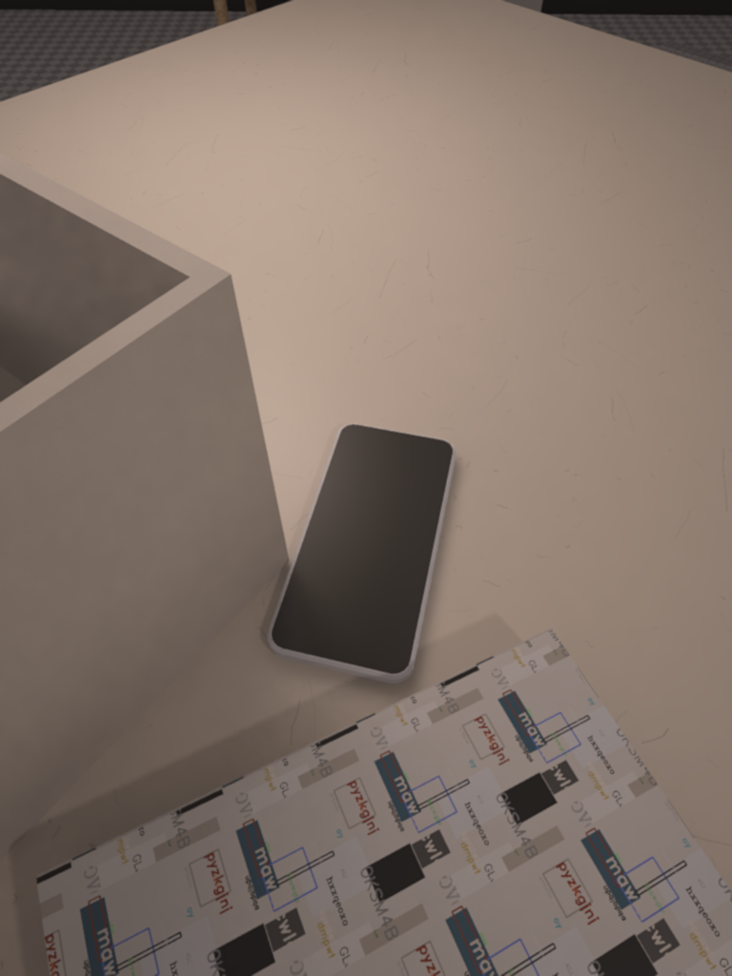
**Depth estimate for the phone at (366, 555), please. (Unit: mm)**
315

**So which is further, pixel (54, 208) or pixel (71, 359)?**
pixel (54, 208)

**depth from camera for pixel (412, 123)
(Unit: mm)**
596

**What's the camera's distance to pixel (400, 476)? (Unit: mm)**
343

**What depth does the camera see pixel (351, 455) at? (Unit: mm)**
352

